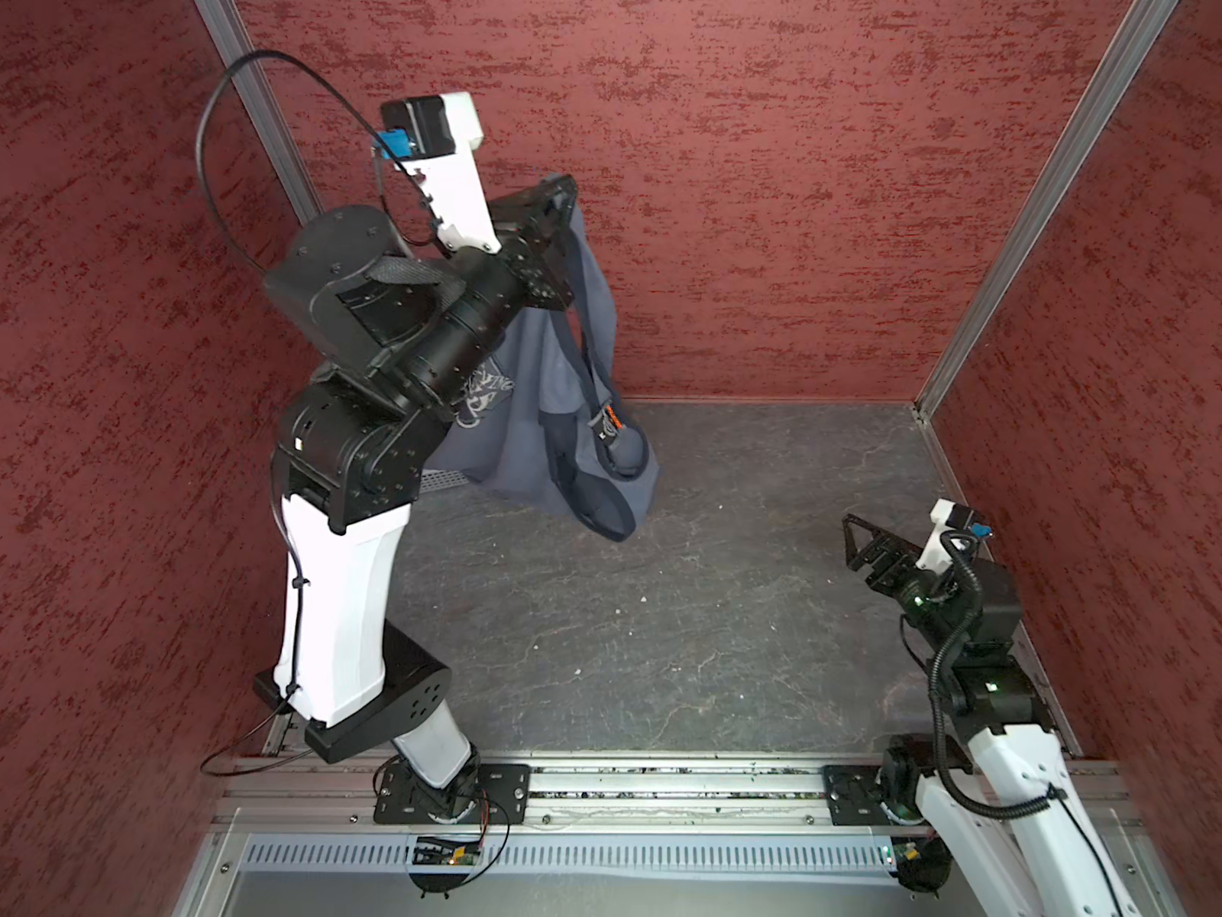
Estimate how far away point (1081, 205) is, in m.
0.855
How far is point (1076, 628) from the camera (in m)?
0.855
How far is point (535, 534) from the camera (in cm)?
102.4
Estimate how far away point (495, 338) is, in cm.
37.8
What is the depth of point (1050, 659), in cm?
91.4
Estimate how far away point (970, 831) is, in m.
0.576
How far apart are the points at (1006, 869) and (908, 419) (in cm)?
87.3
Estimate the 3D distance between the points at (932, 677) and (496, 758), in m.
0.593
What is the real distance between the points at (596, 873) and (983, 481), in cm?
95.9
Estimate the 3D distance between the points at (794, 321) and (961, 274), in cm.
31.0
